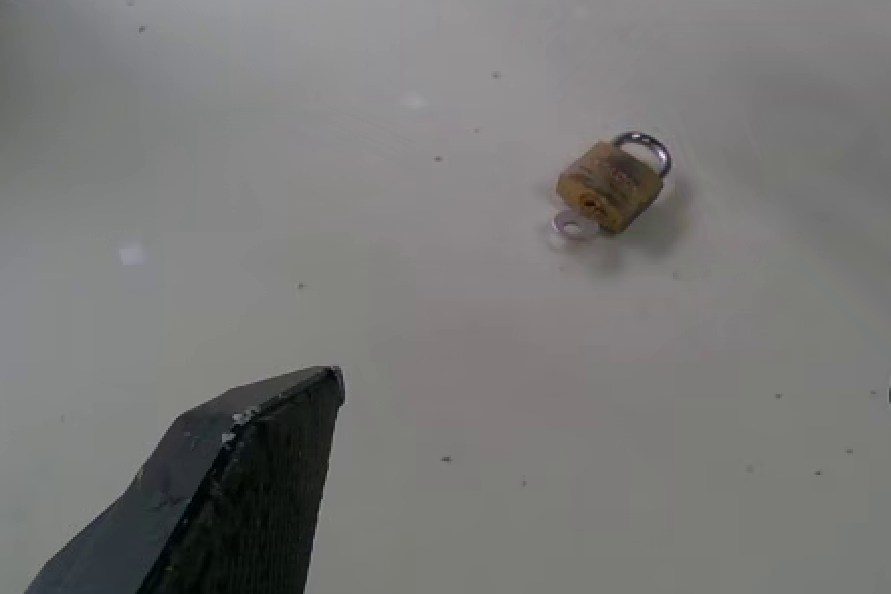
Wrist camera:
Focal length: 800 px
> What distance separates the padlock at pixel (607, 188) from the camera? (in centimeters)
22.5 cm
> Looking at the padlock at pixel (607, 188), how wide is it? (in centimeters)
2.4 cm
